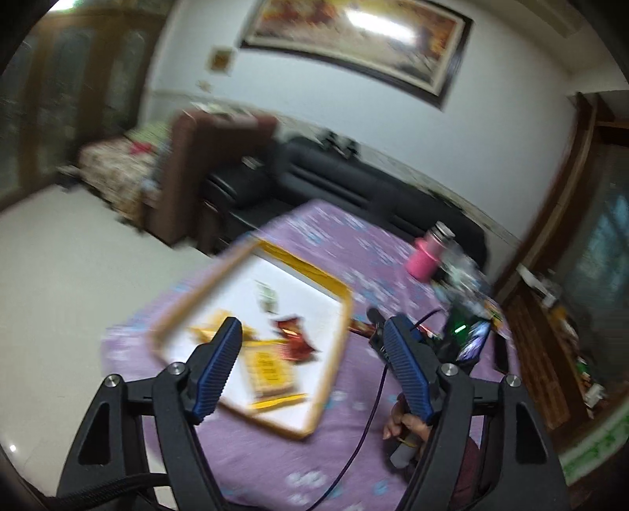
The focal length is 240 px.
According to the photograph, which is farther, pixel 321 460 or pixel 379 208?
pixel 379 208

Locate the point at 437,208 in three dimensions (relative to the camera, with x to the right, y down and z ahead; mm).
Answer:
(900, -364, 1540)

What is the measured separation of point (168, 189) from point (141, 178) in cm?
31.7

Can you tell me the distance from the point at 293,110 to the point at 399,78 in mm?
893

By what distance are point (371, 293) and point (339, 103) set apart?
1644 millimetres

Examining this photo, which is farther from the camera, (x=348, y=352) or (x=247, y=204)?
(x=247, y=204)

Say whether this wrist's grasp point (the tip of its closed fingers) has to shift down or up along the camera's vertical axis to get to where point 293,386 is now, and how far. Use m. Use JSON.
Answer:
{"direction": "down", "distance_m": 0.132}

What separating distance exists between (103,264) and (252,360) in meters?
1.434

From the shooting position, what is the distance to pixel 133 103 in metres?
1.820

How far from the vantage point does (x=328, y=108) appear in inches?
63.85

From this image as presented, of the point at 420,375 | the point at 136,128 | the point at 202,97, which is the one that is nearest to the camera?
the point at 420,375

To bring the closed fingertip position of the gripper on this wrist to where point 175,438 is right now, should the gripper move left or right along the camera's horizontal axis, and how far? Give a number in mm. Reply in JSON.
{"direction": "left", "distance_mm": 36}

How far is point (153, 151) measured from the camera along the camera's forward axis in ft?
5.284

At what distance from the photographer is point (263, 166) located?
167.2 cm

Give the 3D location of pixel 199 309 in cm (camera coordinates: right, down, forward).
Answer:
(-17.1, 7.6, 33.6)

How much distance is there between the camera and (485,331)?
208 mm

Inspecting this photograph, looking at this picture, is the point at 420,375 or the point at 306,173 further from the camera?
the point at 306,173

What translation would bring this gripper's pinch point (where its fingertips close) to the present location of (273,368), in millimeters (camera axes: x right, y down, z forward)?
(-50, 110, 165)

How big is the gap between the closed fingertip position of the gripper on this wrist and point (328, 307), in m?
0.342

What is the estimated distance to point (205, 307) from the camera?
0.347 m

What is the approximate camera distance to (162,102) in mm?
1998

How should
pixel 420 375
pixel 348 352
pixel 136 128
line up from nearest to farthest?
pixel 420 375 → pixel 348 352 → pixel 136 128

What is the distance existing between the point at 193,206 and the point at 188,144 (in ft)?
1.480

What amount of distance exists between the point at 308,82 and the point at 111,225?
1.884 m

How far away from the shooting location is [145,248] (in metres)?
1.337

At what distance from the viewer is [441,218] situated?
1.529 metres

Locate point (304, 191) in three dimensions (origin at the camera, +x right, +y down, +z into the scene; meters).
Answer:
(-0.053, -0.465, 1.608)
